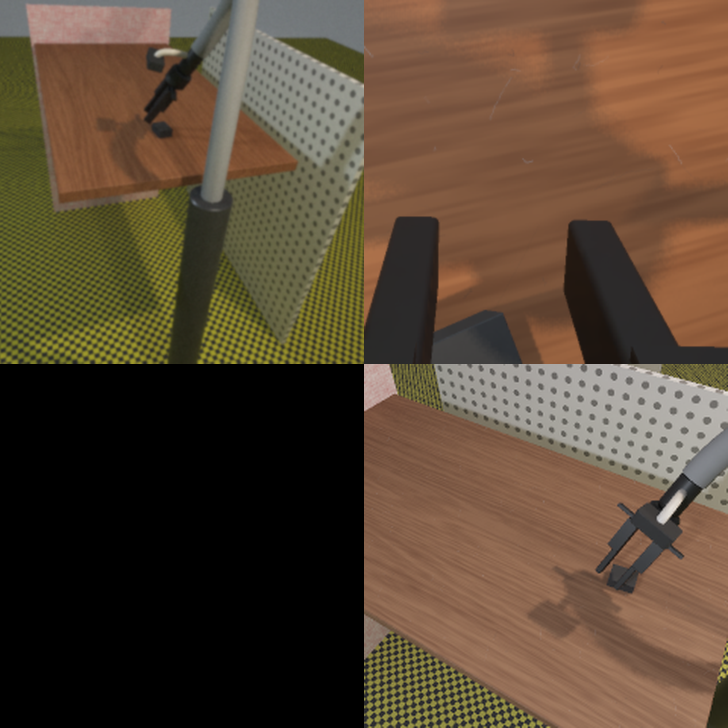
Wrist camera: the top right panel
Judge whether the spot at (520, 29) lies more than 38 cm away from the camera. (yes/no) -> No
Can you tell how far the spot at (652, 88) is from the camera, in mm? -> 227 mm
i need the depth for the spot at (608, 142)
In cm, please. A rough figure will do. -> 22 cm
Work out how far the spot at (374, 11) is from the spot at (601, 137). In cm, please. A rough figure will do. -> 9 cm
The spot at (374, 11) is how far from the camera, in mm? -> 196 mm
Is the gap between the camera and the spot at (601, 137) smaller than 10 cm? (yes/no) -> No
